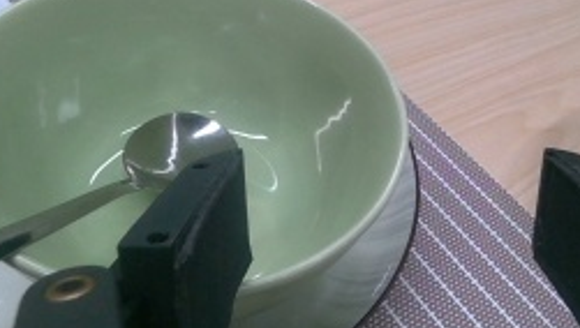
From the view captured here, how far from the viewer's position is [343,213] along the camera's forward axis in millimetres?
152

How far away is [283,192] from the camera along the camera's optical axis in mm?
194

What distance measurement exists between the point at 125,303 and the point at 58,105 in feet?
0.405

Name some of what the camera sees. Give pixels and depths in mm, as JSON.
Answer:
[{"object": "green bowl", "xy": [202, 49], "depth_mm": 192}, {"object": "metal spoon", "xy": [167, 146], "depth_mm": 174}]

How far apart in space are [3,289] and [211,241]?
11.9 centimetres

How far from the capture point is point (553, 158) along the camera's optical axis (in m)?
0.089

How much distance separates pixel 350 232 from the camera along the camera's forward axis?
121mm

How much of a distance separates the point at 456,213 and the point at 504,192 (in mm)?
32

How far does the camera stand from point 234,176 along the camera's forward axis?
92 millimetres

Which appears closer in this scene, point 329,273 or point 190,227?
point 190,227

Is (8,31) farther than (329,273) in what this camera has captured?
No

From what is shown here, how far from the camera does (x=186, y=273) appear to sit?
0.069m

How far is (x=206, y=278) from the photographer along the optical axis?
0.253 feet

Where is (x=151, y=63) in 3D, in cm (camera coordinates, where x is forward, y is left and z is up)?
(19.1, 5.1, 3.7)

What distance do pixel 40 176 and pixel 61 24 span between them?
4.9 cm

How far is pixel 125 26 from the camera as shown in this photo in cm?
18.2

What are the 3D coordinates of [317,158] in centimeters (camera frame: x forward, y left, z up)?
(18.3, -1.1, 0.2)

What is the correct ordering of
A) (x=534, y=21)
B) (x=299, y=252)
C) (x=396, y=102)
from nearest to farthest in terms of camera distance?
(x=396, y=102), (x=299, y=252), (x=534, y=21)
